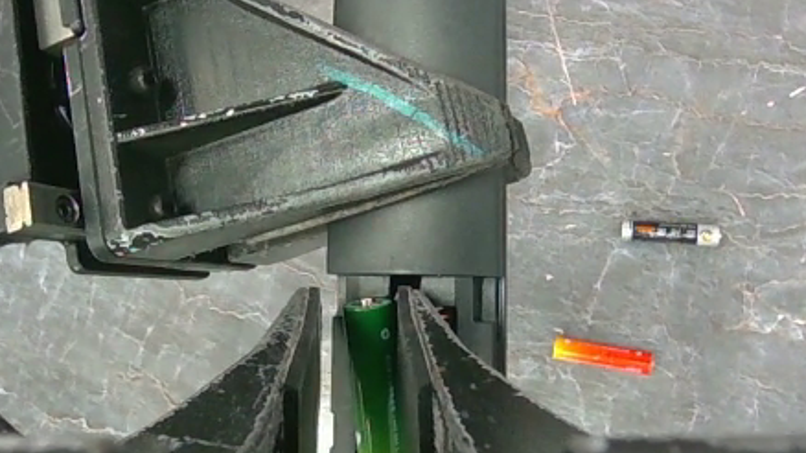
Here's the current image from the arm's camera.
Input: If the hand keeps moving straight where it points, how far until the fingertips are level with the orange-red battery near (569,350), in cm?
Output: Something like 7.8 cm.
Input: How far must the fingertips go to be at the green battery near (368,319), in cm?
Output: About 0.6 cm.
Input: Estimate the left/right move needed to align the gripper with the orange-red battery near (569,350). [cm]
Output: Maybe 9.4 cm to the right.
